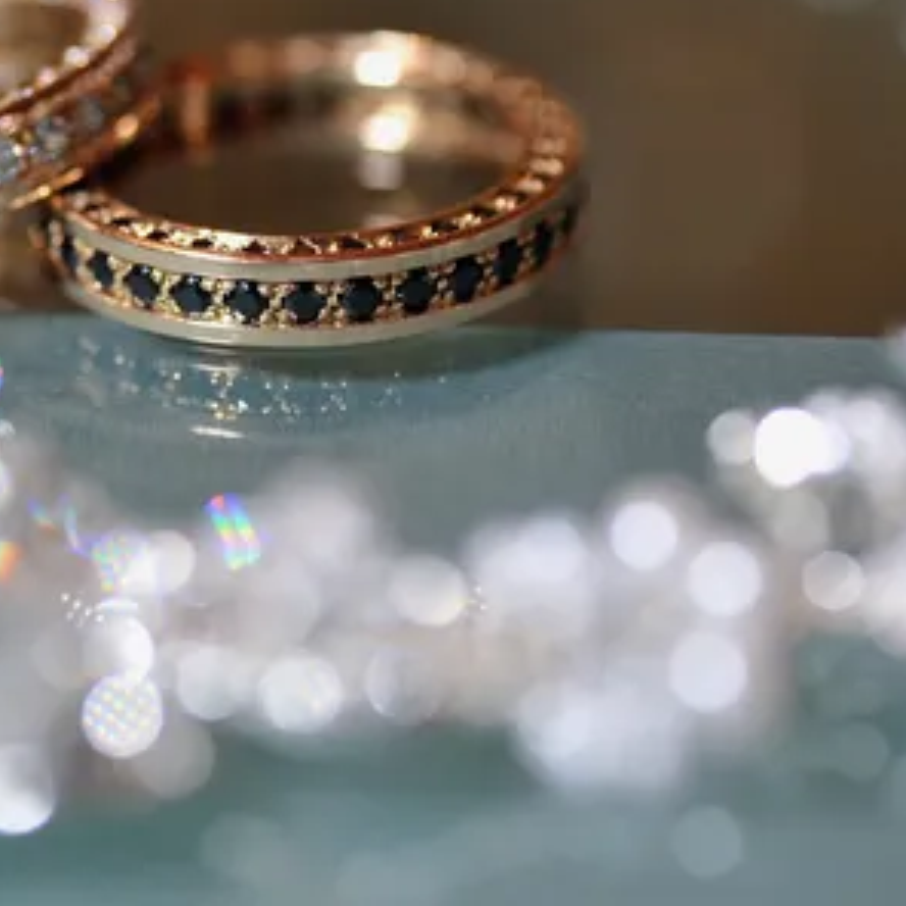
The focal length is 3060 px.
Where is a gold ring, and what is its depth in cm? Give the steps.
Location: (344, 261)
Edges: (50, 255), (583, 151)
Size in pixels = sqrt((583 - 50)^2 + (255 - 151)^2) = 543 px
Physical size: about 2.1 cm
Distance = focal length * physical size / size in pixels = 3060 * 2.1 / 543 = 11.8 cm
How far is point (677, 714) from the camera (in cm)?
10.2
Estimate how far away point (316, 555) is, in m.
0.108
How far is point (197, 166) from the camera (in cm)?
13.2
